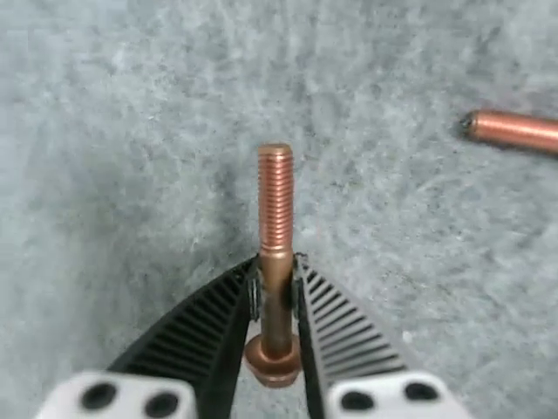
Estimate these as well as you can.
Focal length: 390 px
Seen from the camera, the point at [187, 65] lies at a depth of 15.6 cm.
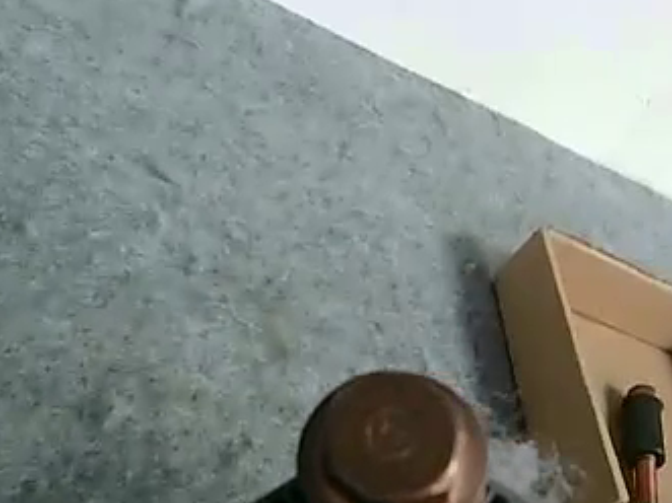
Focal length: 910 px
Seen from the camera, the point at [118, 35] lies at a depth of 42.0 cm.
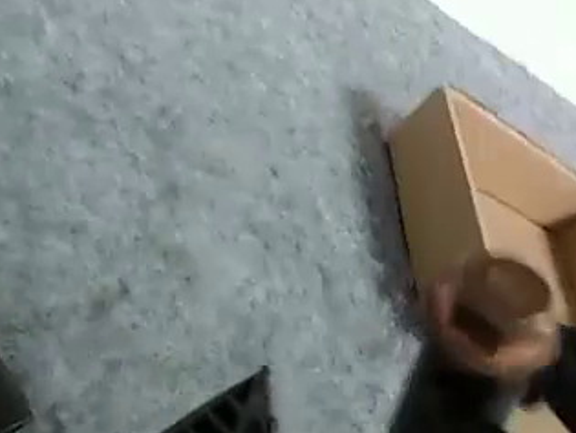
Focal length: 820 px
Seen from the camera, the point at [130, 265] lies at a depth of 25.4 cm.
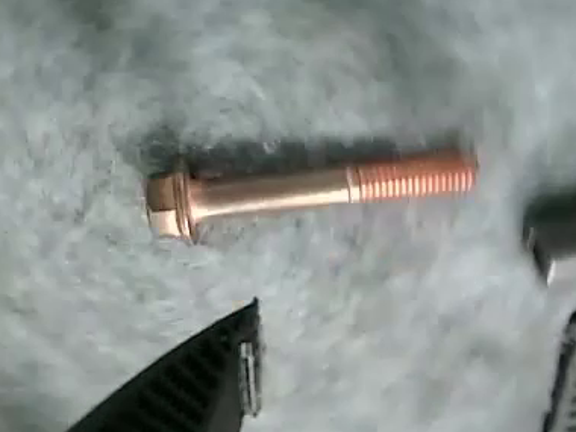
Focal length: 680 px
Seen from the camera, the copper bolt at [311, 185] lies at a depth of 16.1 cm.
